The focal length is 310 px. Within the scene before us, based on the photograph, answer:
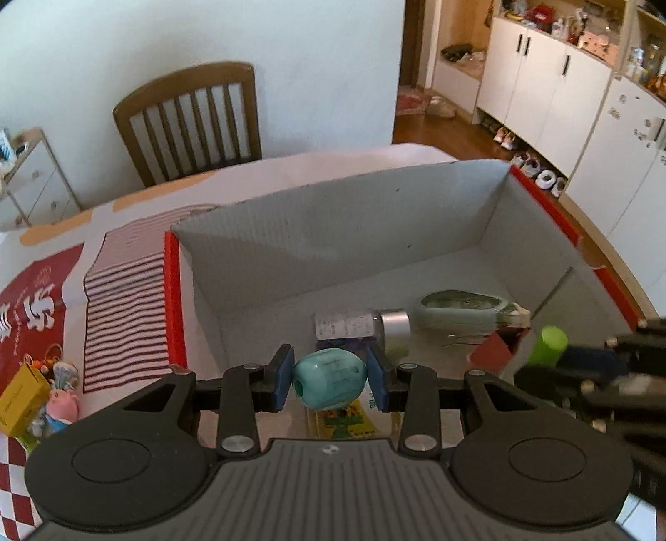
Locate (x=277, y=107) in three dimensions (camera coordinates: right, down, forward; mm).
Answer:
(-176, -575, 930)

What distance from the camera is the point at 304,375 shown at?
126mm

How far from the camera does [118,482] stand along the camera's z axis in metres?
0.039

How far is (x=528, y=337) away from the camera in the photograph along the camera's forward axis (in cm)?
24.0

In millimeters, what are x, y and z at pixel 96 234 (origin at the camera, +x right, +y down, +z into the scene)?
(-311, -57, 326)

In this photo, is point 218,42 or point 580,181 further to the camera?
point 580,181

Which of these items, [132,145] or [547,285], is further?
[132,145]

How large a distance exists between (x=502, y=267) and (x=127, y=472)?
0.316 meters

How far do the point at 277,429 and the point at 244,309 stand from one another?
10.5 cm

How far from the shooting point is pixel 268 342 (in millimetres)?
243

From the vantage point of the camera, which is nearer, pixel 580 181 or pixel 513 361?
pixel 513 361

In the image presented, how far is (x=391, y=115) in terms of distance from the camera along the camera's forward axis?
3.582 ft

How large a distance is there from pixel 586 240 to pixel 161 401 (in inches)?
79.60

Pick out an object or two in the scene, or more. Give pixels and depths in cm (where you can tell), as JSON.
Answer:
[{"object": "printed tablecloth", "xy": [32, 316]}, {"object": "pale green case", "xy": [461, 309], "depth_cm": 20.9}, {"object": "yellow carton", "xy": [21, 399]}, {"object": "striped cloth", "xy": [125, 300], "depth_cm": 26.2}, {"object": "small red-brown box", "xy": [495, 349], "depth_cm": 19.6}, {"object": "open cardboard box", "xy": [333, 232], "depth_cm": 23.0}]

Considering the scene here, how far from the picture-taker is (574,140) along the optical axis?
4.123 ft

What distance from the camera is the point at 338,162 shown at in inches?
15.52

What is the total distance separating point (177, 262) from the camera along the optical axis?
169 millimetres

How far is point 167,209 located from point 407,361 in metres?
0.325
